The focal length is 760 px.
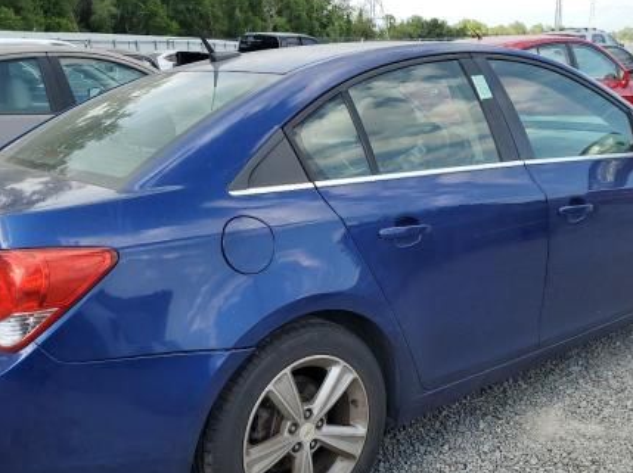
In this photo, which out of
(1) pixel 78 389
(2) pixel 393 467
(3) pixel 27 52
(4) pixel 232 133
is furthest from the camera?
(3) pixel 27 52

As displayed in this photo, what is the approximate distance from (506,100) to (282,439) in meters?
1.67

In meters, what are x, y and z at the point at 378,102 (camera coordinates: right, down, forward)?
(0.22, -0.48, 2.74)

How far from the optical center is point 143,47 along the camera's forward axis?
2848 cm

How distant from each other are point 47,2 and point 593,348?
201 ft

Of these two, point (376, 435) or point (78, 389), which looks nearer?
point (78, 389)

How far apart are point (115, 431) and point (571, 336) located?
208 cm

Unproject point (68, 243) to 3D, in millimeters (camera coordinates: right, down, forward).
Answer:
(-640, 19, 1946)

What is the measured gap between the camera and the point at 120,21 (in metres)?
64.1

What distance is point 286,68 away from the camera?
8.96 ft

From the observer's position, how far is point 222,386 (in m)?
2.11

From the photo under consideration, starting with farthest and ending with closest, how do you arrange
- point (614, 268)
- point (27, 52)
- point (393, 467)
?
point (27, 52)
point (614, 268)
point (393, 467)

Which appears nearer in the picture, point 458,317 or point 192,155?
point 192,155

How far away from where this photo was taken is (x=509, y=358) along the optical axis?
2.99 metres

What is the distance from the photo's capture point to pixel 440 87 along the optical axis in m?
2.96

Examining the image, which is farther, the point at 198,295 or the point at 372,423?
the point at 372,423

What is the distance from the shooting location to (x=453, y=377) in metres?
2.79

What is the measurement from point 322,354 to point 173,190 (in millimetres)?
675

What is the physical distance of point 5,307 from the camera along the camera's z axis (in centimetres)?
191

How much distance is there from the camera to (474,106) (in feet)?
9.88

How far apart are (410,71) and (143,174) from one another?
1184 mm

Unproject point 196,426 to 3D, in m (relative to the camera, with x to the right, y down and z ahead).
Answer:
(-0.33, 0.53, 2.09)

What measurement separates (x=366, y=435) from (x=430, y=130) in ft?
3.73
